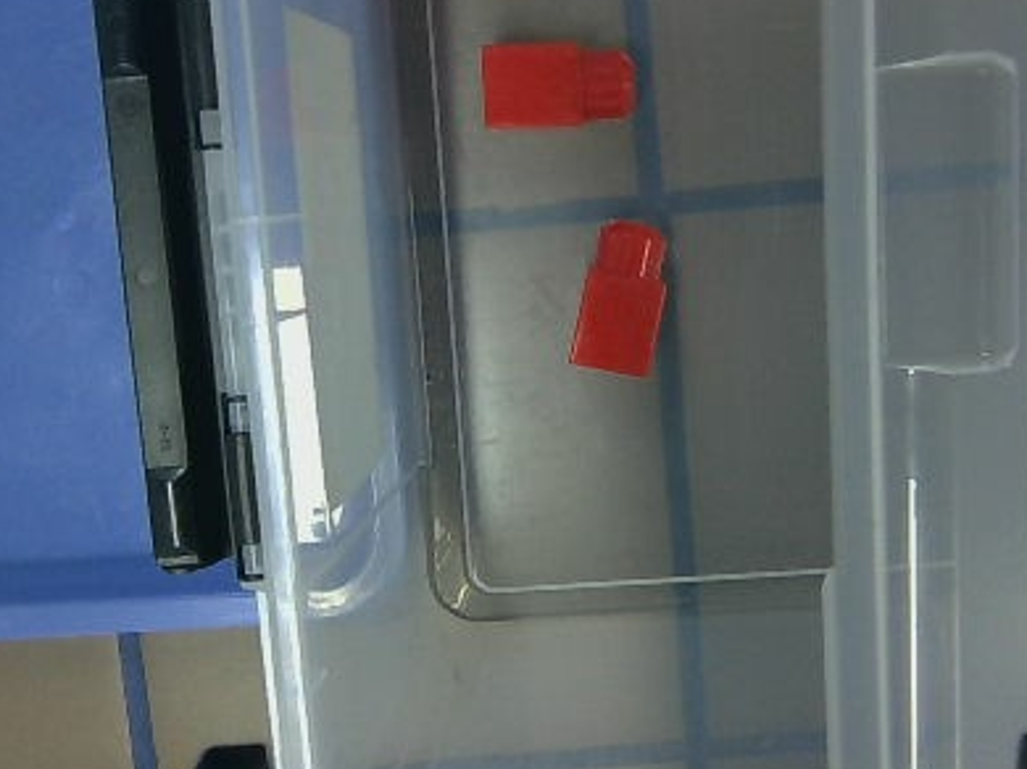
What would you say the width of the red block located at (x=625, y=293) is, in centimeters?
2.9 centimeters
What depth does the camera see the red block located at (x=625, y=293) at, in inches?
18.4 inches
